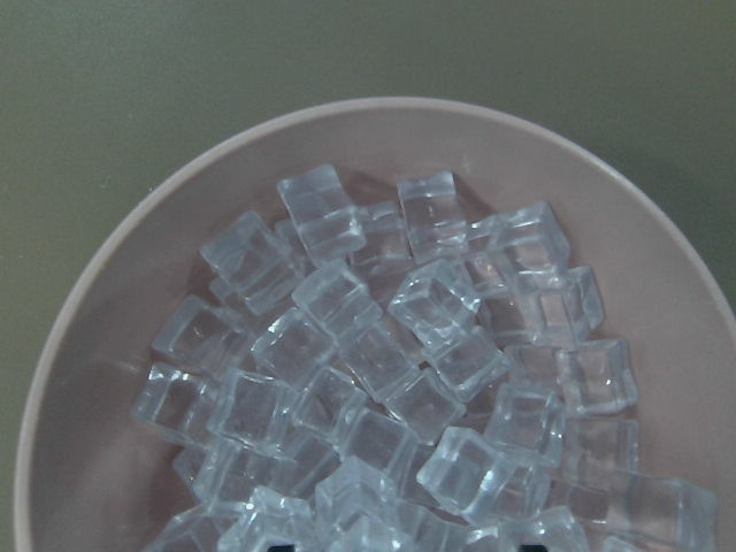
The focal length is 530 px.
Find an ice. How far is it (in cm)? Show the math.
Position in the image: (320, 207)
Edge pixels: (305, 172), (343, 256)
Size in the image = √((343 − 305)² + (256 − 172)²) = 92 px
True size ≈ 3.1 cm
Depth = focal length × true size ÷ size in the image = 530 × 3.1 ÷ 92 = 17.9 cm
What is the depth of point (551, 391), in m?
0.19
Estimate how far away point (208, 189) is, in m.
0.15
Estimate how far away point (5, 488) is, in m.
0.21
